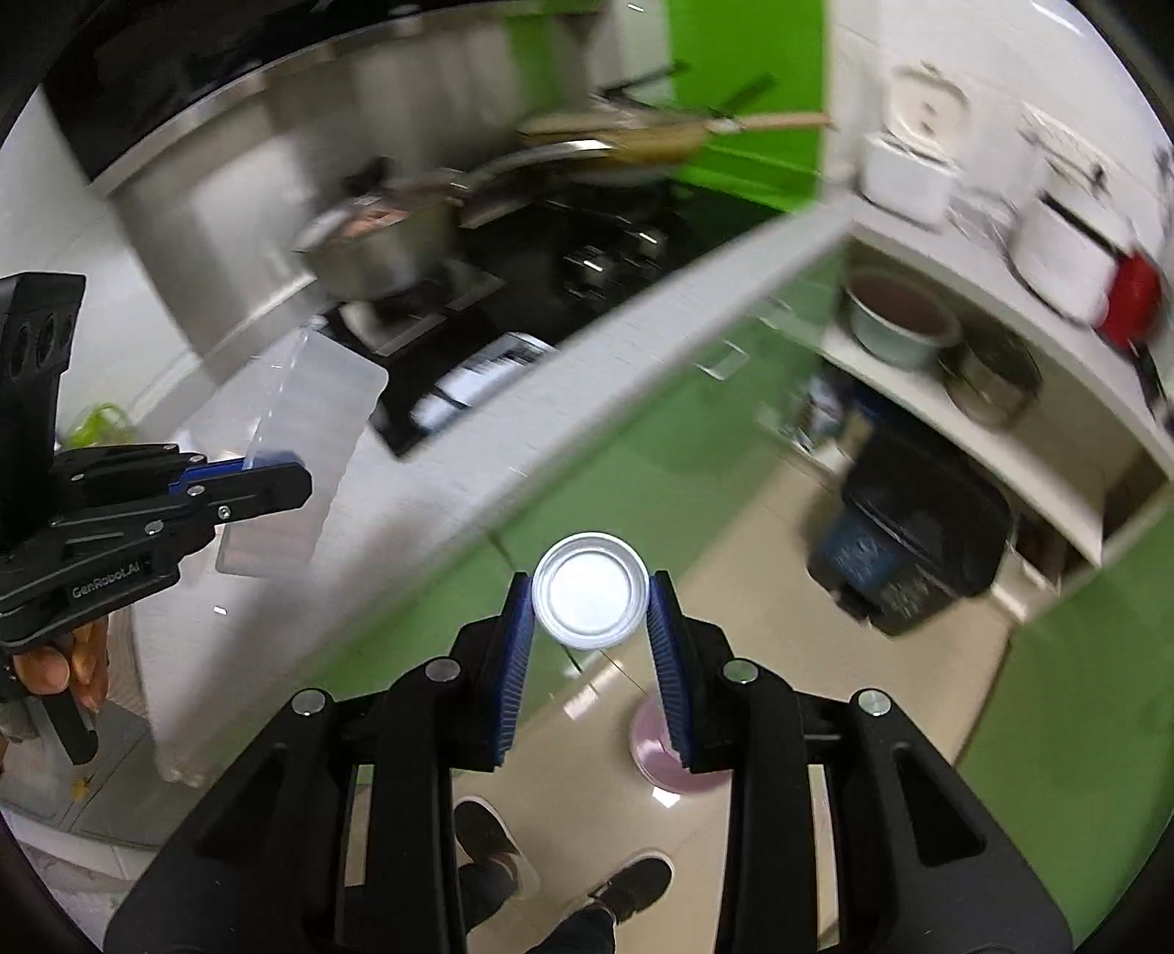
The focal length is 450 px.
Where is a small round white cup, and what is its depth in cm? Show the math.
Position in the image: (590, 600)
Edge pixels: (591, 532), (591, 651)
Span in the image = 651 - 532 = 119 px
Physical span ≈ 3.2 cm
Distance = focal length · physical span / span in the image = 450 · 3.2 / 119 = 12.1 cm
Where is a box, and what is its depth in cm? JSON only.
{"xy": [309, 456], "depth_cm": 15.3}
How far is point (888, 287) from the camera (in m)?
0.89
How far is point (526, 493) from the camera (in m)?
0.39
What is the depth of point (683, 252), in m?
0.55
